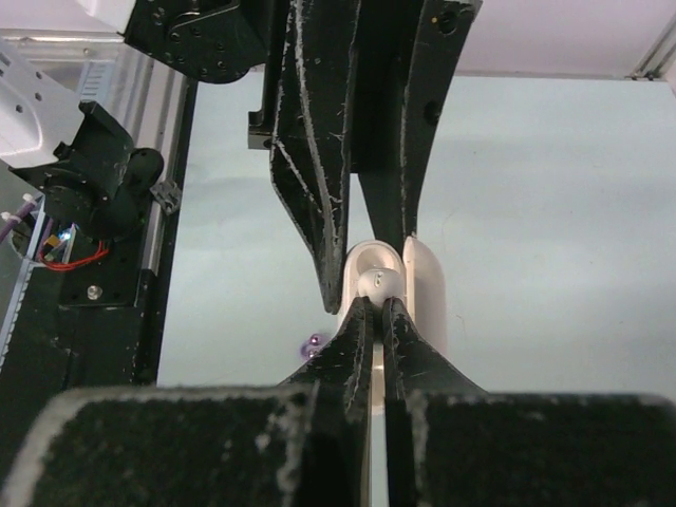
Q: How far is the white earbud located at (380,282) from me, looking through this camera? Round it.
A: 6 inches
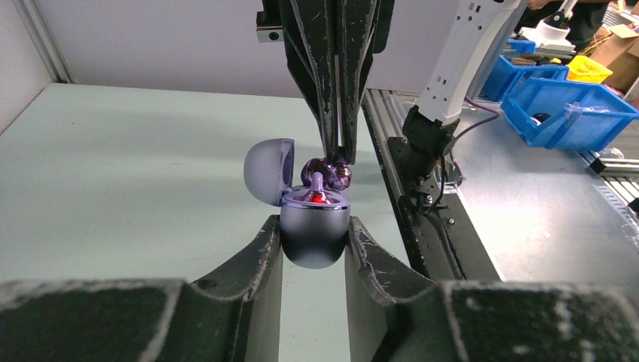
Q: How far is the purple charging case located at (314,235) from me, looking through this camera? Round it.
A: 5 inches
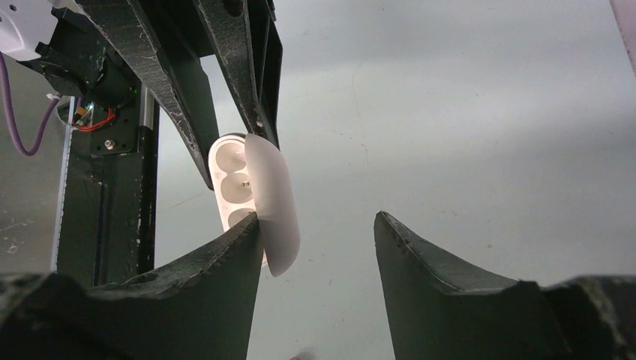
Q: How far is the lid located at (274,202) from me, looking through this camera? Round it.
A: 5 inches
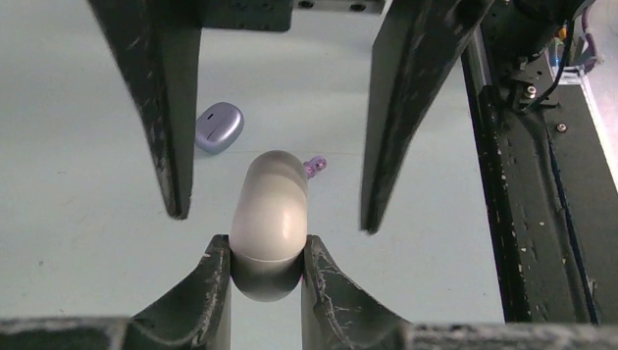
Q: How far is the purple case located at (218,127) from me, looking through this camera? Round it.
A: 18 inches
